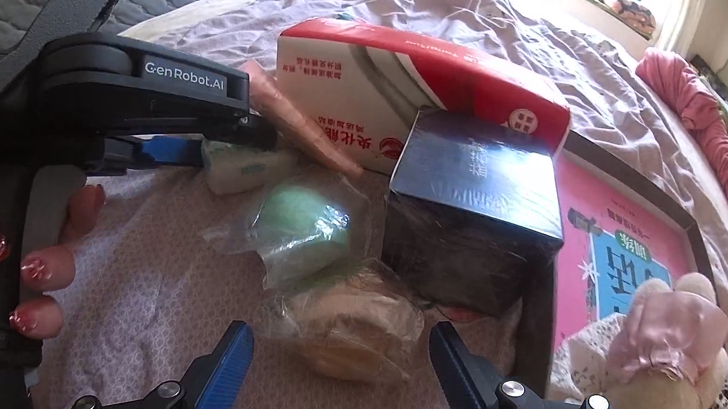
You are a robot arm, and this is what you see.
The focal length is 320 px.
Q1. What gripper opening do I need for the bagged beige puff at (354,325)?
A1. approximately 2.0 inches

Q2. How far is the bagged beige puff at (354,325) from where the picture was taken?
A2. approximately 4.5 inches

